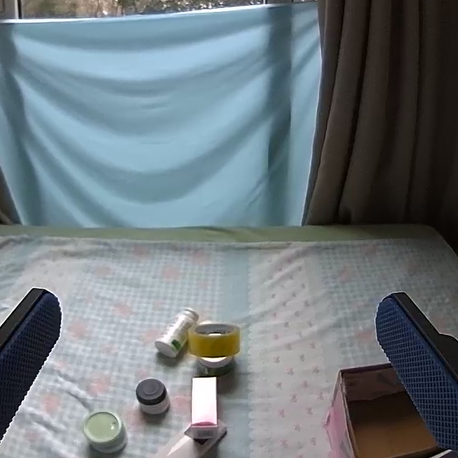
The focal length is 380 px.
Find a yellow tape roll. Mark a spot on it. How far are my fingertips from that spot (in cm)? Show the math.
Where the fingertips would meet: pixel (220, 285), depth ≈ 13.1 cm
Yellow tape roll: pixel (211, 340), depth ≈ 62.3 cm
Forward = object depth - fingertip depth = 62.3 - 13.1 = 49.2 cm
Right of the fingertips ≈ -1.7 cm
Down from the fingertips ≈ 23.5 cm
Straight-line distance = √(forward² + right² + down²) = √(49.2² + (-1.7)² + 23.5²) = 54.6 cm
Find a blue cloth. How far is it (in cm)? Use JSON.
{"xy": [164, 120], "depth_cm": 120.1}
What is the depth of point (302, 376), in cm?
62.7
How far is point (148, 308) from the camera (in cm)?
80.8
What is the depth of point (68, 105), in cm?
118.9
